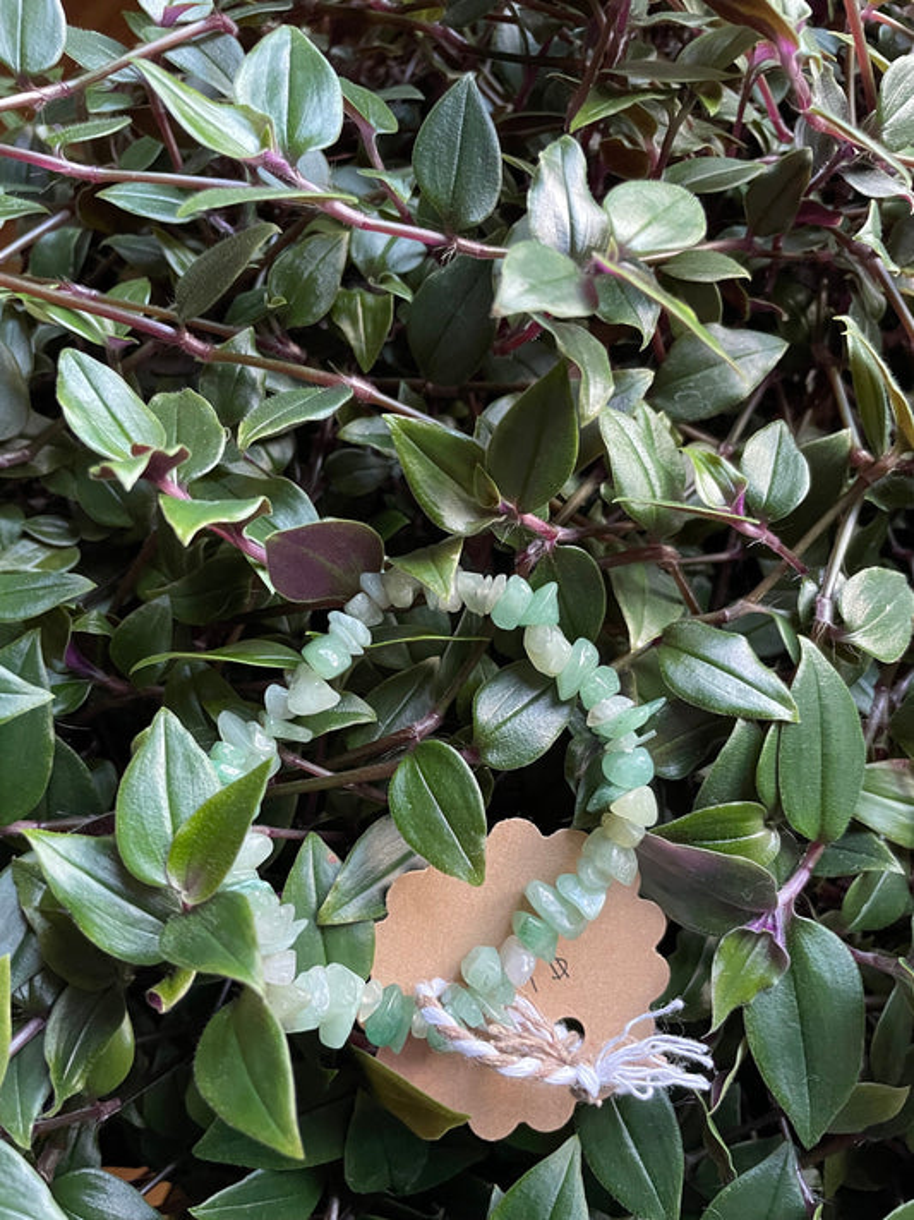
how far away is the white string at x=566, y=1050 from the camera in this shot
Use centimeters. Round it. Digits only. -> 25
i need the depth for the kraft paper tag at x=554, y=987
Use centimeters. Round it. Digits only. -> 26
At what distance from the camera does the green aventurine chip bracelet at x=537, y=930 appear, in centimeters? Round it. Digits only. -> 25
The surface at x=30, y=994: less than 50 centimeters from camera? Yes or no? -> Yes.
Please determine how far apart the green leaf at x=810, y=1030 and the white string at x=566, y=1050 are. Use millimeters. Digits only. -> 39
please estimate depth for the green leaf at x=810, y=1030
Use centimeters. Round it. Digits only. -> 25
